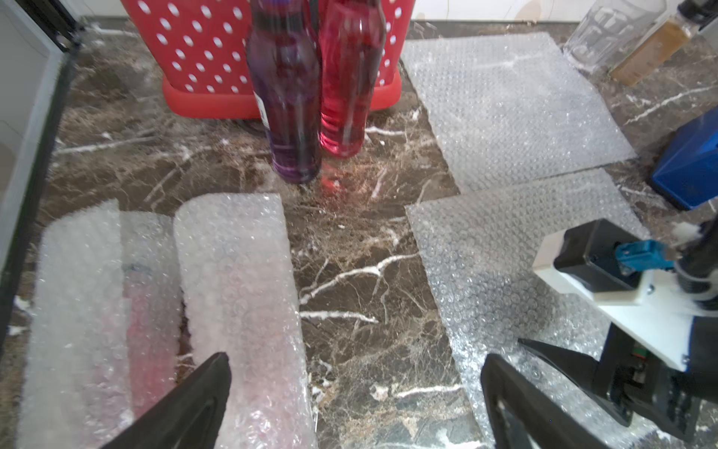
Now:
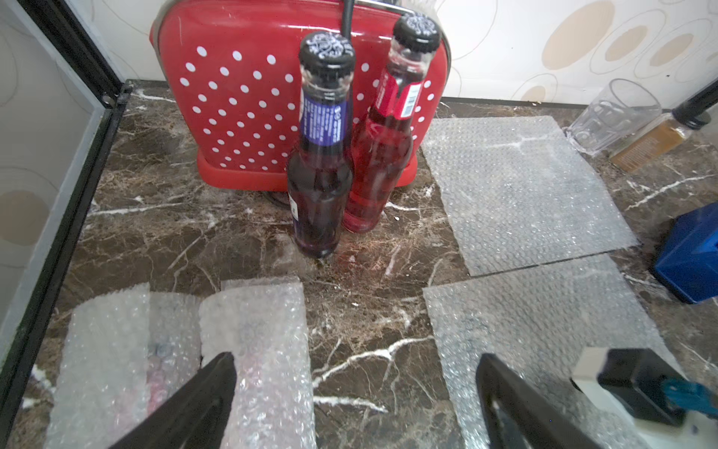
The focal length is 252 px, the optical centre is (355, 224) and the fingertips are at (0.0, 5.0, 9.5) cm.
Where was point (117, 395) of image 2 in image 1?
[93, 303]
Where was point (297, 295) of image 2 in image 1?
[275, 205]
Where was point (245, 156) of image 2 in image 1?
[211, 73]
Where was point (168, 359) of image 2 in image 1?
[146, 274]
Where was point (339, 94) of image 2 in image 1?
out of view
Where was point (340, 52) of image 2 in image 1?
out of view
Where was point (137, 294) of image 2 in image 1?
[104, 209]
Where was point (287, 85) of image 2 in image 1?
out of view
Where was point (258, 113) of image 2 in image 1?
[213, 7]
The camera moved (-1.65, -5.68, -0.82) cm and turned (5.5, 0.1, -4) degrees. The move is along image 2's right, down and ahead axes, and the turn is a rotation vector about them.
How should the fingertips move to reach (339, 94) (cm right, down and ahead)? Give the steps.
Match in image 1: out of view, so can't triangulate
Depth ≈ 12.9 cm
Right of the camera ≈ -0.9 cm
Down from the camera ≈ -6.3 cm
Offset = (right, down, depth) - fingertips = (-0.9, -6.3, 12.9) - (0.0, 5.0, 9.5) = (-0.9, -11.3, 3.4) cm
Between the fingers? no
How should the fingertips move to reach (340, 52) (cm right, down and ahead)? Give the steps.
Match in image 1: out of view, so can't triangulate
Depth ≈ 11.9 cm
Right of the camera ≈ -0.7 cm
Down from the camera ≈ -7.6 cm
Offset = (right, down, depth) - fingertips = (-0.7, -7.6, 11.9) - (0.0, 5.0, 9.5) = (-0.7, -12.6, 2.4) cm
Between the fingers? no
